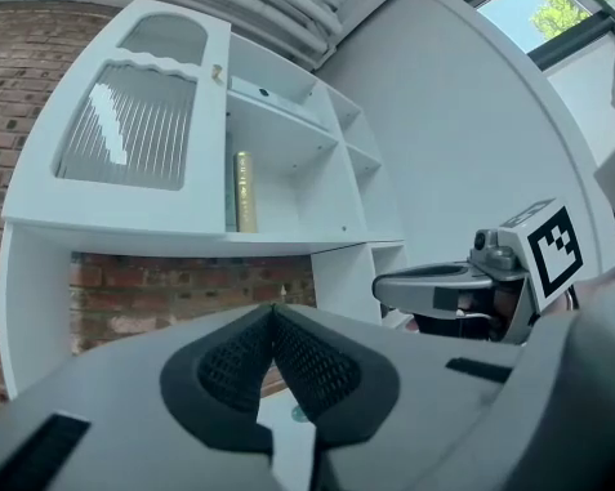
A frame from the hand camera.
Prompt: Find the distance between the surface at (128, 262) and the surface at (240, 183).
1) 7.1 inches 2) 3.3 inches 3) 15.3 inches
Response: 3)

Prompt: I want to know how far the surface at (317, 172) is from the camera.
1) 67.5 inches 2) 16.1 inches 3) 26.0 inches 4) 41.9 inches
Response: 3)

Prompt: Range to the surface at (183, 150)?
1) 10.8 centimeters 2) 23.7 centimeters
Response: 2)

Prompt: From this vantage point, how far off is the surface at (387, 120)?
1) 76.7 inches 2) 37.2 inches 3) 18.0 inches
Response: 2)

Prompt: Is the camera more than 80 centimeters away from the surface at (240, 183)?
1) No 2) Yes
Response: 1)

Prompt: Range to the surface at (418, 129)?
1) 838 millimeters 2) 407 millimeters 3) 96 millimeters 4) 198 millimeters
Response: 1)

